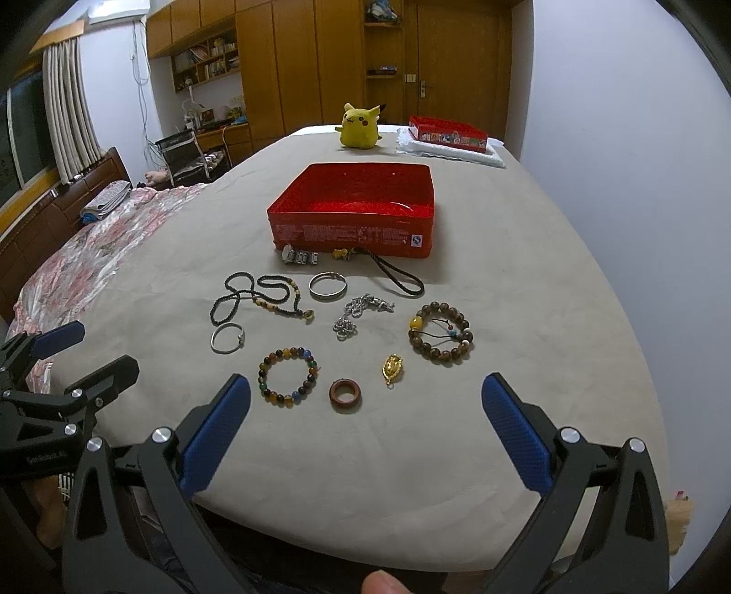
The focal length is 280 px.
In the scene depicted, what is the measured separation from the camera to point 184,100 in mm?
2123

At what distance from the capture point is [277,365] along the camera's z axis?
27.7 centimetres

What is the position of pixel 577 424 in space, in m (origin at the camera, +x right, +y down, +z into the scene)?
(0.220, 0.131, 0.209)

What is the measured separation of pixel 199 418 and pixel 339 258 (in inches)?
13.64

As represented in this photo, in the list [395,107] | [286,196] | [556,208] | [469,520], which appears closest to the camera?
[469,520]

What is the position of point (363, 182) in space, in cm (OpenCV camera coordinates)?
(-0.7, -24.3, 55.2)

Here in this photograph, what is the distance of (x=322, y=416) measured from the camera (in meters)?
0.239

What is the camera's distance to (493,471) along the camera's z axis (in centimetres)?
19.2

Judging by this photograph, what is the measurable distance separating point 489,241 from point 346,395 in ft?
1.134

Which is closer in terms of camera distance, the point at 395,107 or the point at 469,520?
the point at 469,520

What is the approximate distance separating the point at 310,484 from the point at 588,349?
0.352 metres

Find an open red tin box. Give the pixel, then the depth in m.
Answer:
(352, 220), 0.374 m

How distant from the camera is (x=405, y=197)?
54.0 cm

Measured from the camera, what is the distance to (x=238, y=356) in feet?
0.939

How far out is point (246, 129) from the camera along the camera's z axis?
83.09 inches

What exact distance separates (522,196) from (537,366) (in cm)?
50.4

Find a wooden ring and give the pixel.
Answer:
(345, 394)

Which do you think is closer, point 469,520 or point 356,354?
point 469,520

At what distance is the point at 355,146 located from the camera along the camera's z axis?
0.835 meters
